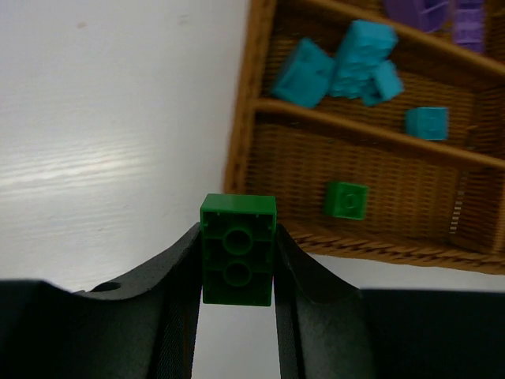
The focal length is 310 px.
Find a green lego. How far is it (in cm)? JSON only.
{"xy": [346, 197], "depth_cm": 27.5}
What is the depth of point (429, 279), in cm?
34.6
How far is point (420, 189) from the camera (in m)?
0.328
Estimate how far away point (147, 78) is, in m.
0.264
